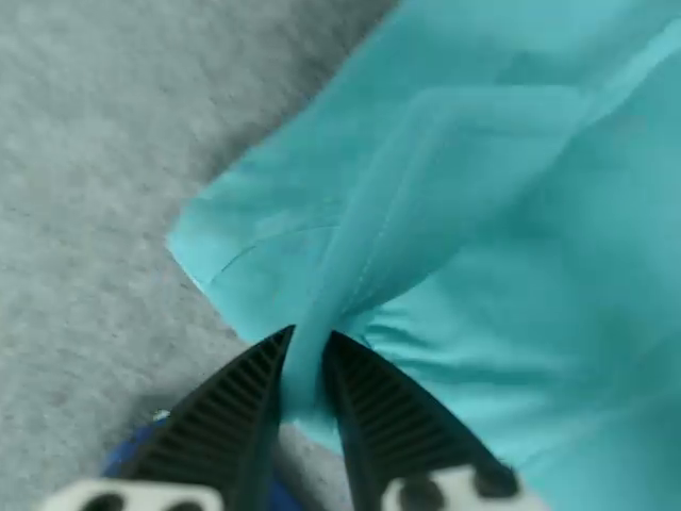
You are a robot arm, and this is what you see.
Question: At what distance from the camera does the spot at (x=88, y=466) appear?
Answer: 274 millimetres

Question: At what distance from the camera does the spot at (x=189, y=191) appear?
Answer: 234 millimetres

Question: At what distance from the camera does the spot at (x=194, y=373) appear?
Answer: 250 millimetres

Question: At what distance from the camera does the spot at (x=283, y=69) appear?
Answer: 216 millimetres

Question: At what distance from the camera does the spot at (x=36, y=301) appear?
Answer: 262 millimetres

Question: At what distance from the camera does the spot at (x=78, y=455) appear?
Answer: 274 millimetres

